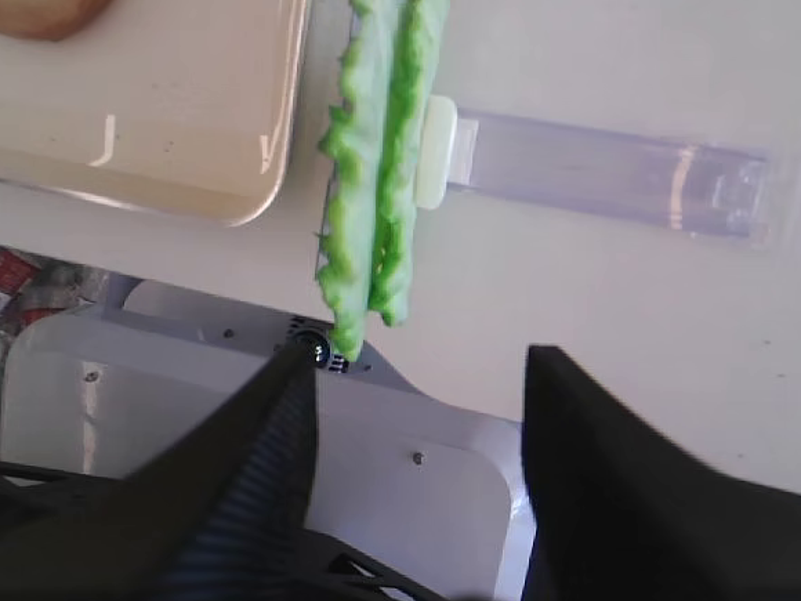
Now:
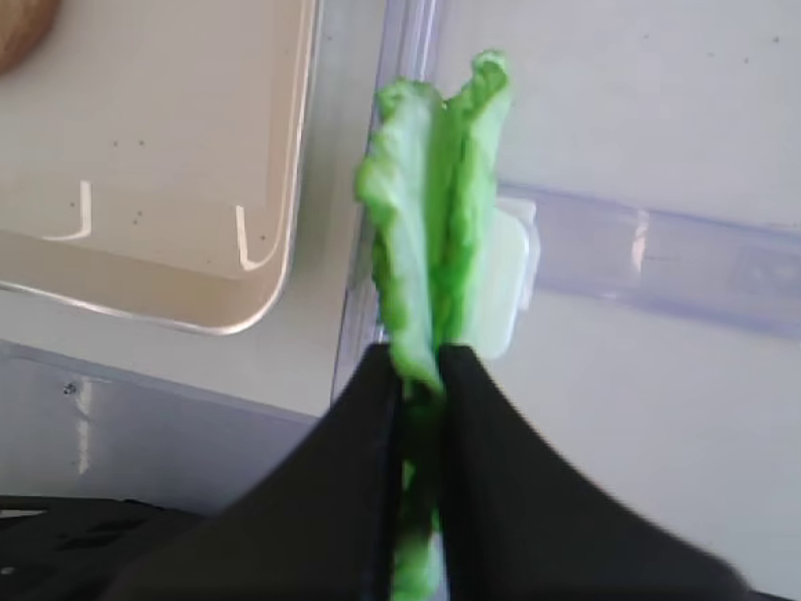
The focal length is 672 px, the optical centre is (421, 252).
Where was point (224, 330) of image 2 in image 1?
[233, 221]
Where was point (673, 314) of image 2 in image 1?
[587, 212]
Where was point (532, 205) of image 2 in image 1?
[474, 121]
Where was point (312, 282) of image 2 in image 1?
[304, 197]
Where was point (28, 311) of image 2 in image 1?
[76, 228]
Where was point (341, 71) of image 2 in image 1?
[330, 25]
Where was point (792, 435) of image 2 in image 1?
[688, 313]
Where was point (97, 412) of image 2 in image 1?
[114, 398]
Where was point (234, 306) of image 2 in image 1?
[241, 208]
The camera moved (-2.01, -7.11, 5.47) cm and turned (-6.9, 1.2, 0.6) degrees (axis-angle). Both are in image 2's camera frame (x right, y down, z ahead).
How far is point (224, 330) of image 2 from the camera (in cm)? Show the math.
Same point in image 1: (233, 221)
Lens distortion: small
Without the rotation = (233, 221) rotated by (6.9, -1.2, -0.6) degrees = (214, 141)
Shift in y = 141 - 330 = -189 px
Pixels from centre = 141 - 252 = -111 px
Depth = (focal length * move down - pixels from centre * move ahead) / shift = (672 * (-7.11) - (-111) * 5.47) / (-189) = (-4777.92 - (-607.17)) / (-189) = -4170.75 / (-189) = 22.1 cm
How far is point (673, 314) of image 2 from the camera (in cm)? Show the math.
Same point in image 1: (587, 212)
Lens distortion: small
Without the rotation = (587, 212) rotated by (6.9, -1.2, -0.6) degrees = (574, 129)
Shift in y = 129 - 314 = -185 px
Pixels from centre = 129 - 252 = -123 px
Depth = (focal length * move down - pixels from centre * move ahead) / shift = (672 * (-7.11) - (-123) * 5.47) / (-185) = (-4777.92 - (-672.81)) / (-185) = -4105.11 / (-185) = 22.2 cm
